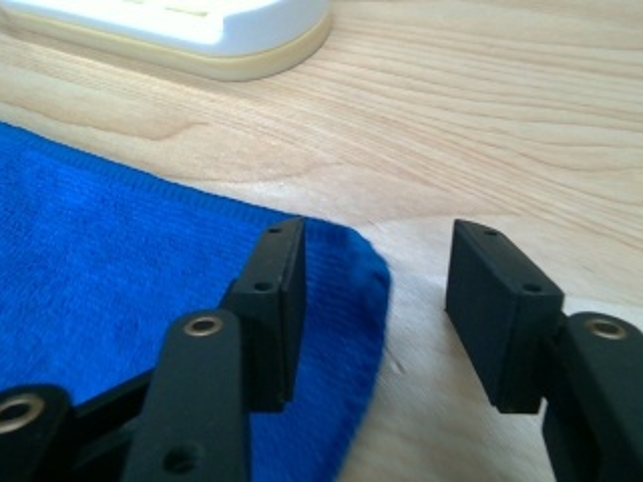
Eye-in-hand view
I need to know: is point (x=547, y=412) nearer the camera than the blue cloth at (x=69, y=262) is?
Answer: Yes.
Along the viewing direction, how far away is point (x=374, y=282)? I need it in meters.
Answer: 0.116m.
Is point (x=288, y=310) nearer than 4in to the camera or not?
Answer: Yes.
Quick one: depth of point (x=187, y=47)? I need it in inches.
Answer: 6.3in.
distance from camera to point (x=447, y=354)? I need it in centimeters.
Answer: 10.9cm.
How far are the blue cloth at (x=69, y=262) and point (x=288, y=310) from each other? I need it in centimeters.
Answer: 9.0cm.
